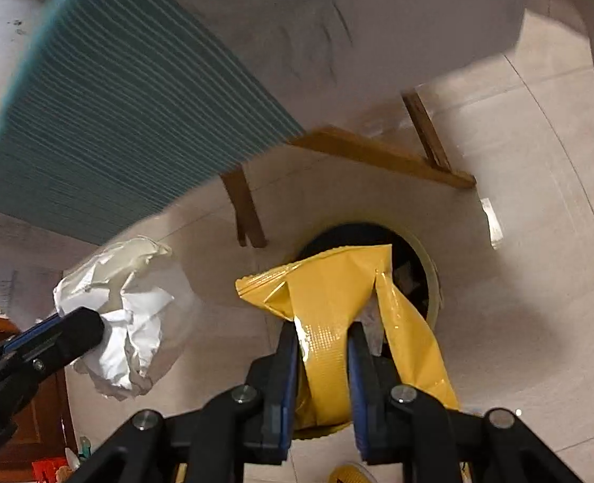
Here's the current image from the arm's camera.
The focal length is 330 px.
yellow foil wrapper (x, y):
column 336, row 290
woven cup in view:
NO
